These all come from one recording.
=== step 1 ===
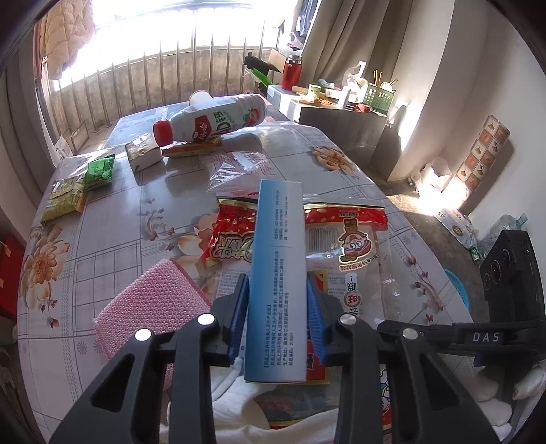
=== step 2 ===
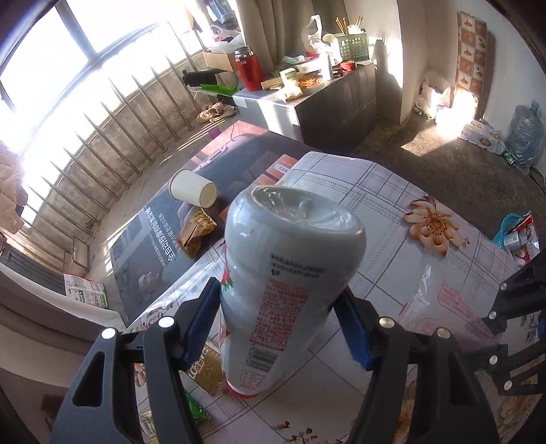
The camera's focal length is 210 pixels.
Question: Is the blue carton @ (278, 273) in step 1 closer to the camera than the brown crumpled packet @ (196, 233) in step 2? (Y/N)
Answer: Y

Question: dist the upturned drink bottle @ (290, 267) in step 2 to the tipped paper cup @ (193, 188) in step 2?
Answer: 35.2 centimetres

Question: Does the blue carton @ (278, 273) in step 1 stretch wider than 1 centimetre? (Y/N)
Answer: Y

